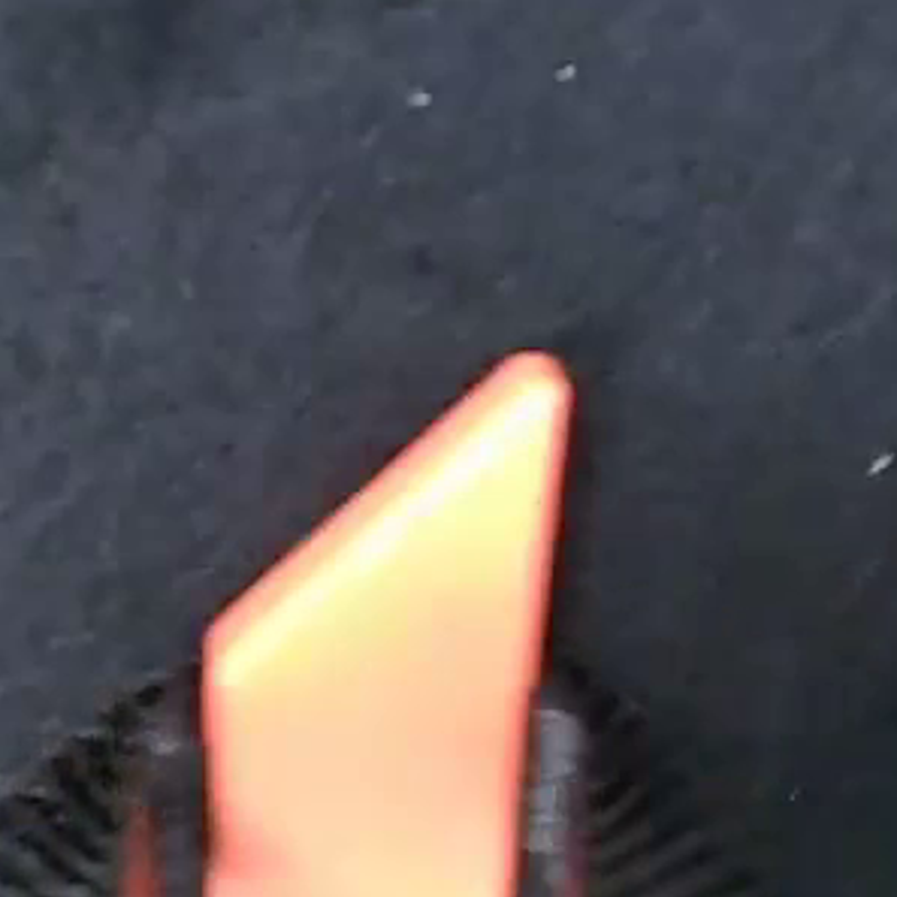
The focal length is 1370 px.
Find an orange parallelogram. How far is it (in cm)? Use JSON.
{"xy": [379, 662], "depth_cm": 11.4}
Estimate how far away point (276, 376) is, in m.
0.114
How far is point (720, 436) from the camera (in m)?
0.117
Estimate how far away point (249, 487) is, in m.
0.117
